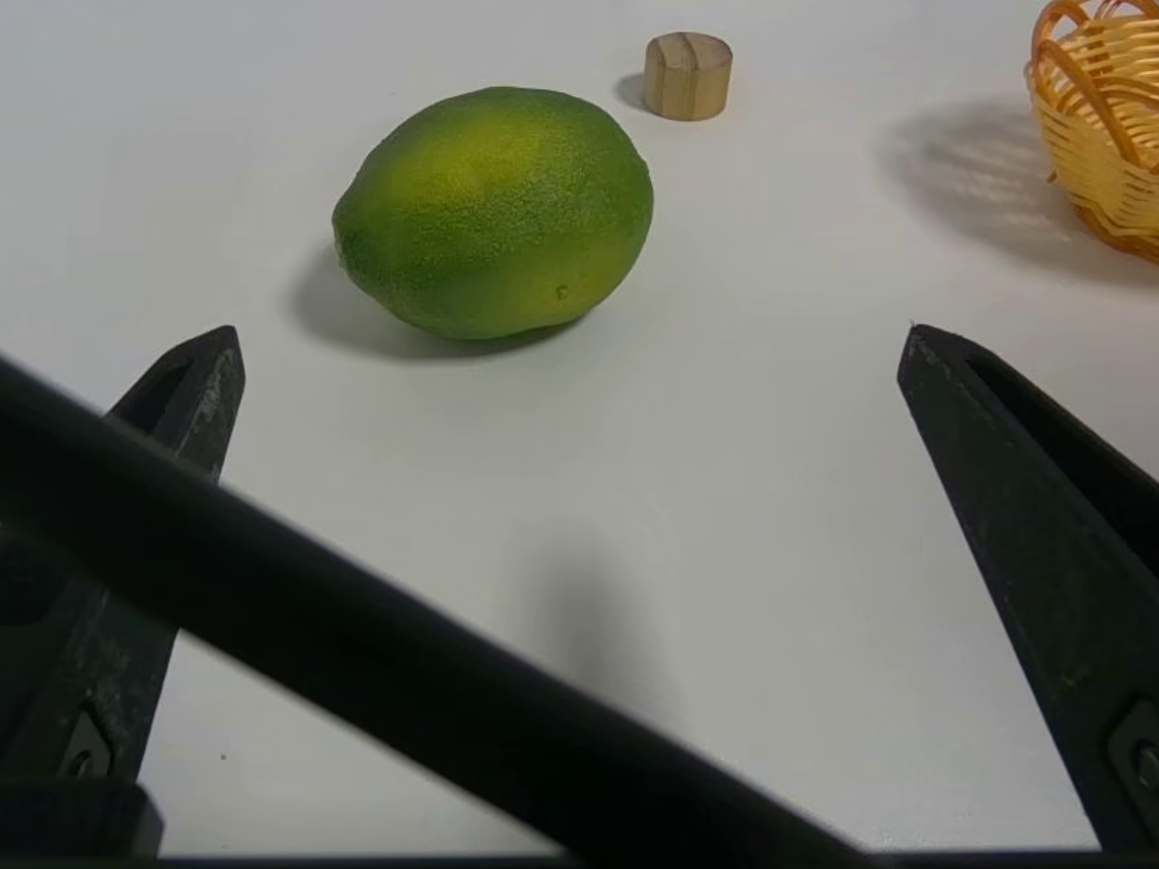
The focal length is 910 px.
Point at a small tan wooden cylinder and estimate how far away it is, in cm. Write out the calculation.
Pixel: (689, 56)
Edge pixels: (645, 73), (729, 78)
Size in pixels = √((729 − 645)² + (78 − 73)²) = 84 px
Actual size ≈ 3.0 cm
Distance = focal length × actual size ÷ size in pixels = 910 × 3.0 ÷ 84 = 32.5 cm
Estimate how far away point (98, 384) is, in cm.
24.3
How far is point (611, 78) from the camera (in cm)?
35.9
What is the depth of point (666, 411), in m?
0.232
